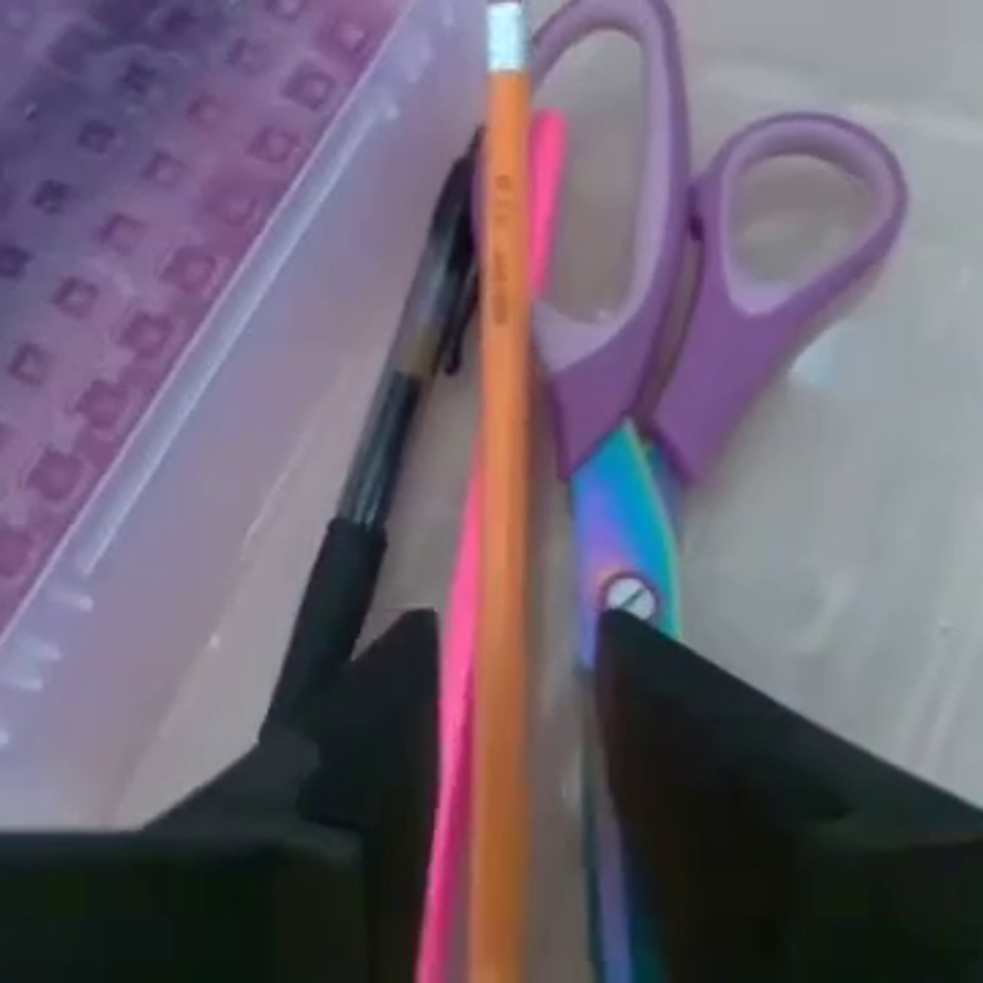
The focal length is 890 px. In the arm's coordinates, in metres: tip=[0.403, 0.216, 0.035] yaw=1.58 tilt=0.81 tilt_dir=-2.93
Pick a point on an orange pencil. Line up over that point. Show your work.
Orange pencil: pixel (503, 410)
Where the gripper would land: (547, 699)
Error right in the image ≈ -0.003 m
Error up in the image ≈ 0.042 m
Image right, in the arm's axes = (cos(yaw), sin(yaw)) = (cos(1.58), sin(1.58)) = (-0.009, 1.000)
Image up, in the arm's axes = (-sin(yaw), cos(yaw)) = (-1.000, -0.009)
Move = error right × image right + error up × image up = -0.003 × (-0.009, 1.000) + 0.042 × (-1.000, -0.009) = (-0.042, -0.003) m
New position = tip + move = (0.403, 0.216) + (-0.042, -0.003) = (0.361, 0.213) m
Distance to move = √((-0.042)² + (-0.003)²) = 0.042 m
Lined up before moving (within 0.02 m)? 0.042 ≥ 0.02, so no
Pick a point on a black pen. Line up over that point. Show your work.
Black pen: pixel (394, 410)
Where the gripper would land: (547, 699)
Error right in the image ≈ -0.025 m
Error up in the image ≈ 0.052 m
Image right, in the arm's axes = (cos(yaw), sin(yaw)) = (cos(1.58), sin(1.58)) = (-0.009, 1.000)
Image up, in the arm's axes = (-sin(yaw), cos(yaw)) = (-1.000, -0.009)
Move = error right × image right + error up × image up = -0.025 × (-0.009, 1.000) + 0.052 × (-1.000, -0.009) = (-0.052, -0.025) m
New position = tip + move = (0.403, 0.216) + (-0.052, -0.025) = (0.351, 0.191) m
Distance to move = √((-0.052)² + (-0.025)²) = 0.058 m
Lined up before moving (within 0.02 m)? 0.058 ≥ 0.02, so no
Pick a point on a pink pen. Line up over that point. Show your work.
Pink pen: pixel (460, 714)
Where the gripper would land: (547, 699)
Error right in the image ≈ -0.013 m
Error up in the image ≈ -0.002 m
Image right, in the arm's axes = (cos(yaw), sin(yaw)) = (cos(1.58), sin(1.58)) = (-0.009, 1.000)
Image up, in the arm's axes = (-sin(yaw), cos(yaw)) = (-1.000, -0.009)
Move = error right × image right + error up × image up = -0.013 × (-0.009, 1.000) + (-0.002) × (-1.000, -0.009) = (0.002, -0.013) m
New position = tip + move = (0.403, 0.216) + (0.002, -0.013) = (0.405, 0.203) m
Distance to move = √(0.002² + (-0.013)²) = 0.013 m
Lined up before moving (within 0.02 m)? 0.013 < 0.02, so yes
